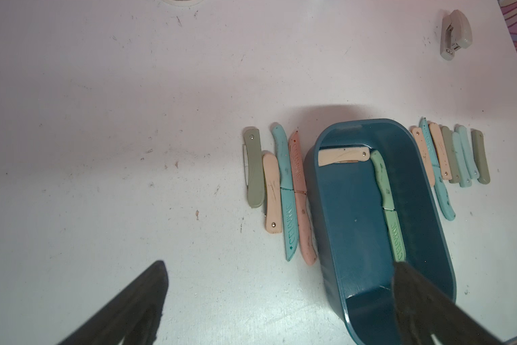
Input: Length of the stapler at pixel <456, 35>?
Output: approximately 8.7 centimeters
